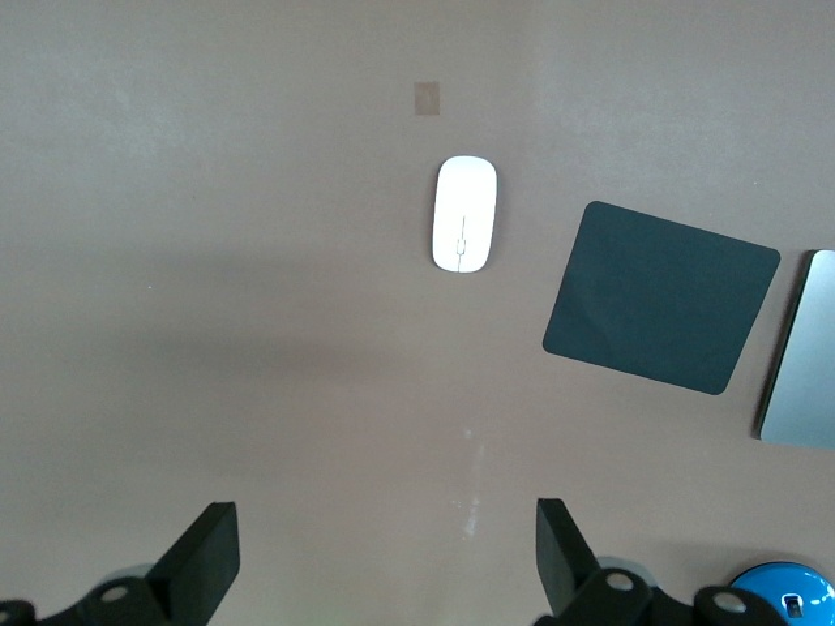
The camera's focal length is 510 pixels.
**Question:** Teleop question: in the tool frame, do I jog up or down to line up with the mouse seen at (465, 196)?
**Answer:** up

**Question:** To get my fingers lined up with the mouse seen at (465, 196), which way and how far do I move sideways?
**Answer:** 5cm right

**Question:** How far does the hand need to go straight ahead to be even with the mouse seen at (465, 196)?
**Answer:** 34cm

